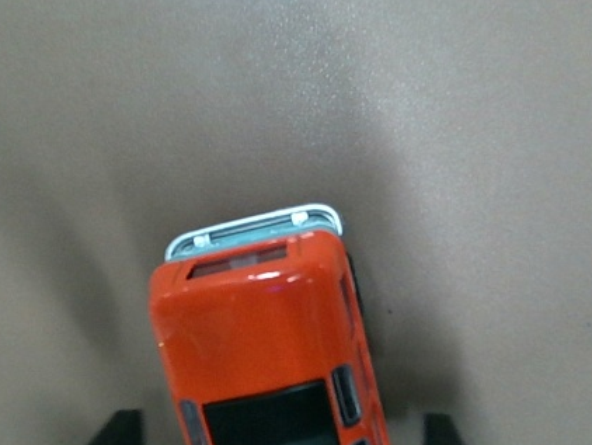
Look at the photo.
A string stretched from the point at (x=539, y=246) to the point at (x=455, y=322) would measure 3.5 cm.
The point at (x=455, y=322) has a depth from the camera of 16.6 cm.
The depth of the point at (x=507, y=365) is 16.7 cm.
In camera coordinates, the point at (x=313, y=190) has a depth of 16.1 cm.
